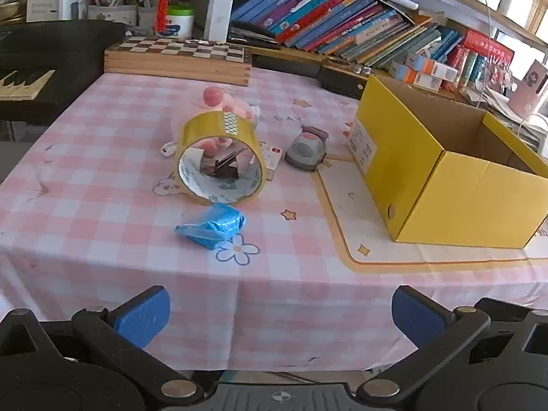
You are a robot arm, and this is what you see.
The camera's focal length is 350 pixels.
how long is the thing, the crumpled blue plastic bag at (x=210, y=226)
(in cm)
5.1 centimeters end to end.
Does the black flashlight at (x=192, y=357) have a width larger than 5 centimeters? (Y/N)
I don't see the black flashlight anywhere in the frame.
